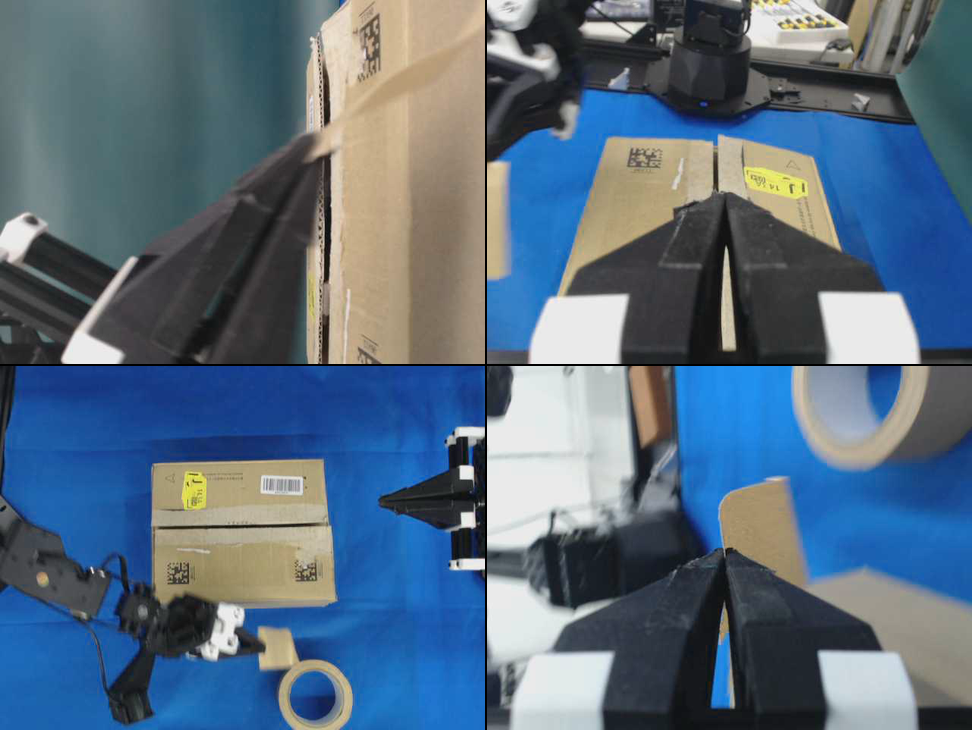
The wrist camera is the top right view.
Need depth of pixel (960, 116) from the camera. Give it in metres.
0.682 m
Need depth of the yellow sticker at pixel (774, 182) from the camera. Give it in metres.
0.450 m
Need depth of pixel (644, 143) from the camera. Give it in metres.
0.488 m
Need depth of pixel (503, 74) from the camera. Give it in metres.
0.333 m
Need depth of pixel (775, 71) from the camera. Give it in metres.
0.928 m
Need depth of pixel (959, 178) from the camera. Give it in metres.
0.660 m
